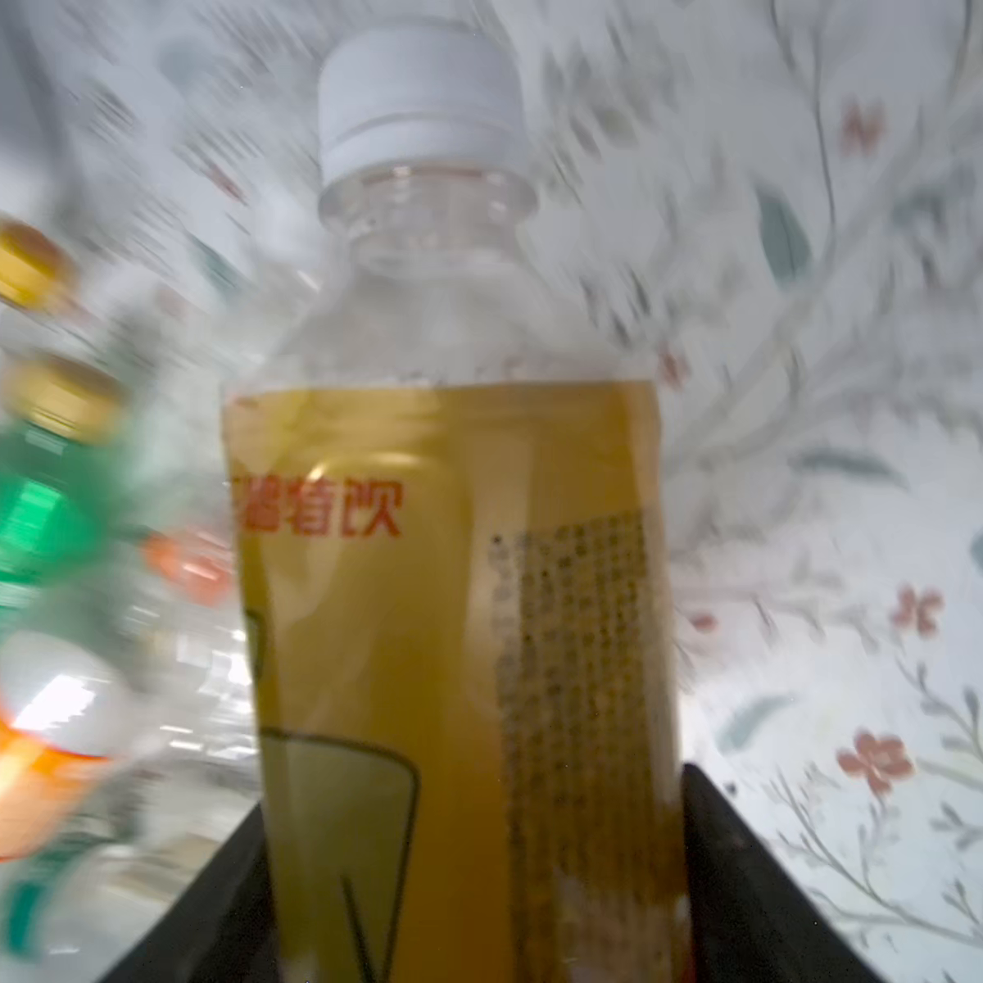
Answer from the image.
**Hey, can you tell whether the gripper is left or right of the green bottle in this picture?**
right

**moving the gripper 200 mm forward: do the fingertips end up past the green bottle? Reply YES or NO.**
YES

